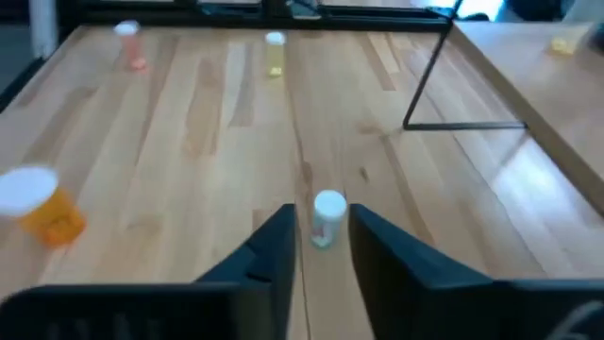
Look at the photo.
**Imagine someone sliding the white cap @ column 30, row 182 over to the bottle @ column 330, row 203. Right or left, in the image?**
Right

**moving the gripper 0.2 m forward: do the fingertips end up past the bottle?**
Yes

